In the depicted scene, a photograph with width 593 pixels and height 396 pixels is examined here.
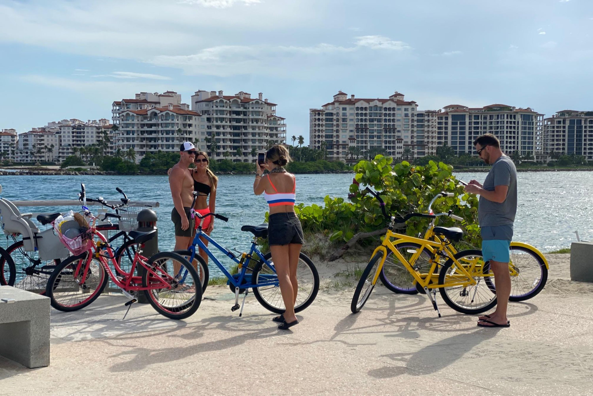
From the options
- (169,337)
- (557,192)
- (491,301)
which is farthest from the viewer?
(557,192)

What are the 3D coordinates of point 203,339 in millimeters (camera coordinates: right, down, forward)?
(-798, 1211, 5207)

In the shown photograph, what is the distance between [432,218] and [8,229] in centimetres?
463

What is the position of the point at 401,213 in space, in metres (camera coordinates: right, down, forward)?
(1.63, 0.23, 9.40)

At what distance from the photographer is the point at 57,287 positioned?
6023 mm

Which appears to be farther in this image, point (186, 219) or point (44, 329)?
point (186, 219)

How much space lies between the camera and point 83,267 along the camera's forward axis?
6164mm

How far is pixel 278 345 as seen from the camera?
5043 mm

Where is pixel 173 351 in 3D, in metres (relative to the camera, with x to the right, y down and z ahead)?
(-0.98, 1.22, 4.82)

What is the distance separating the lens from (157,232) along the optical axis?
21.3 ft

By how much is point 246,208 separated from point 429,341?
140 ft

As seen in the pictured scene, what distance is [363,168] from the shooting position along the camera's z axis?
9.67 meters

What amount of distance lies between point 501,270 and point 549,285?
2.38 metres

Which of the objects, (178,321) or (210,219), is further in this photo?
(210,219)

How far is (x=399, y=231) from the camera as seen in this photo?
9453 millimetres

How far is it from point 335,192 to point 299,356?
62.3 m

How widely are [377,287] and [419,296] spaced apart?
66 cm

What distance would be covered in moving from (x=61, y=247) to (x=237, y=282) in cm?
208

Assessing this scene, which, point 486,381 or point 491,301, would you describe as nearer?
point 486,381

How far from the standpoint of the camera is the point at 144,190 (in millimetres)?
70750

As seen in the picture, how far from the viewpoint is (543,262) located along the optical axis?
6.59 m

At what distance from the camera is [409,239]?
6348mm

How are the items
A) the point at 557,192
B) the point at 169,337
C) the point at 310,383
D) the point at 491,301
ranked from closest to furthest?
1. the point at 310,383
2. the point at 169,337
3. the point at 491,301
4. the point at 557,192
